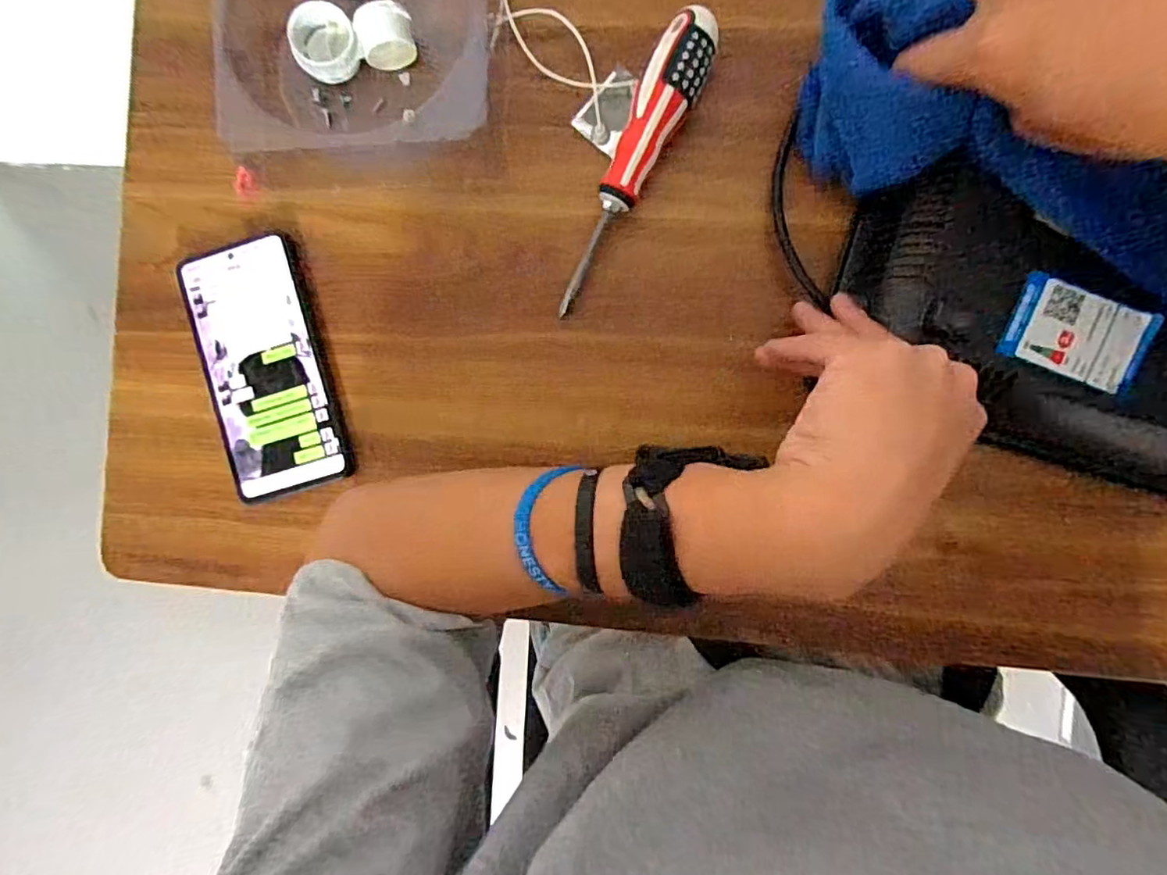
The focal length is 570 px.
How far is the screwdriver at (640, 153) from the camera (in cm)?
33.9
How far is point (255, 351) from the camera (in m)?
0.362
